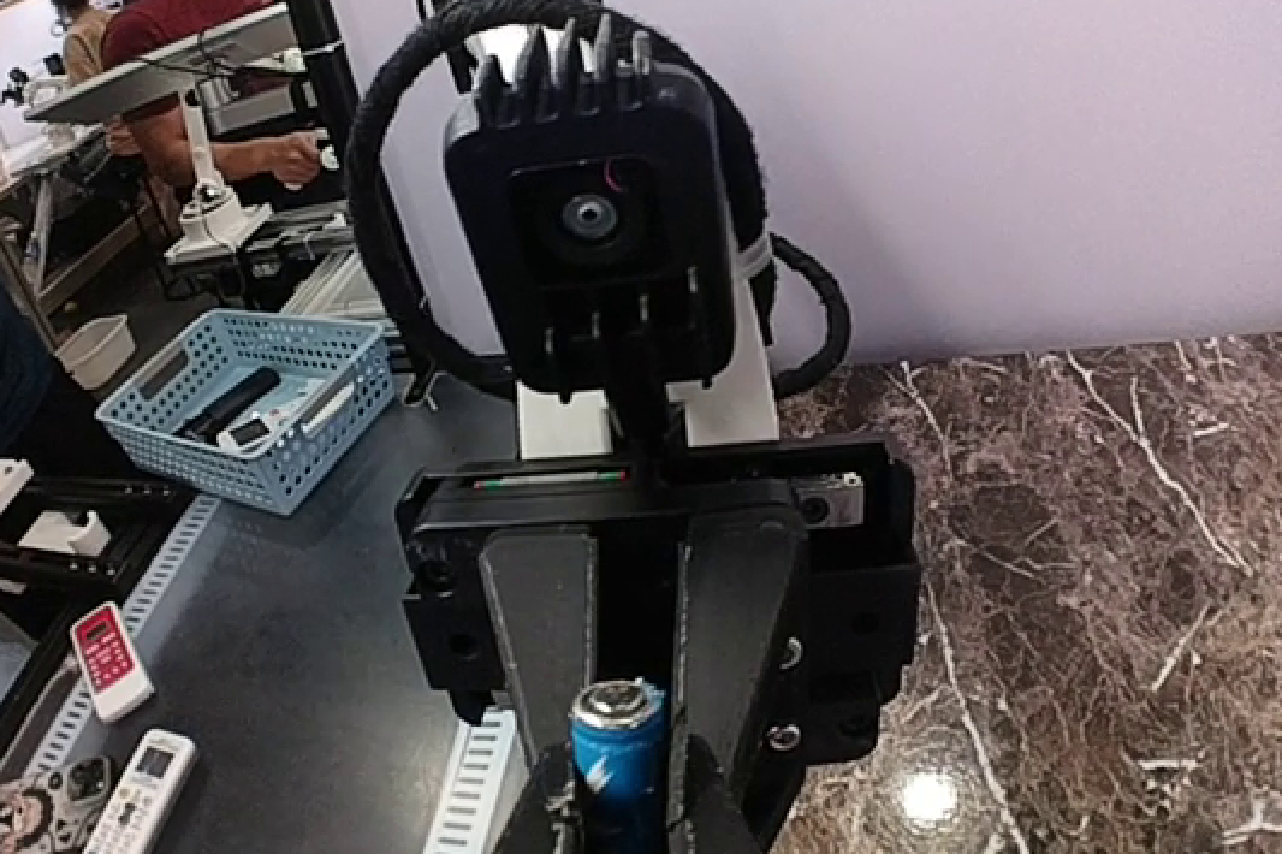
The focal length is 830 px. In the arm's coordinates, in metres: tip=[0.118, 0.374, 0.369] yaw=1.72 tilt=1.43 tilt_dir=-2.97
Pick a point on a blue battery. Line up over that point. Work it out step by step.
Blue battery: at (621, 725)
Going straight down, the gripper lands: below the image
Error right in the image: about 0.003 m
Error up in the image: about -0.002 m
Image right, in the arm's axes = (cos(yaw), sin(yaw)) = (cos(1.72), sin(1.72)) = (-0.149, 0.989)
Image up, in the arm's axes = (-sin(yaw), cos(yaw)) = (-0.989, -0.149)
Move = error right * image right + error up * image up = 0.003 * (-0.149, 0.989) + (-0.002) * (-0.989, -0.149) = (0.002, 0.003) m
Target = tip + move = (0.118, 0.374) + (0.002, 0.003) = (0.120, 0.377) m
Distance to move = sqrt(0.002^2 + 0.003^2) = 0.004 m
Lined up before the move (within 0.02 m)? 0.004 < 0.02, so yes
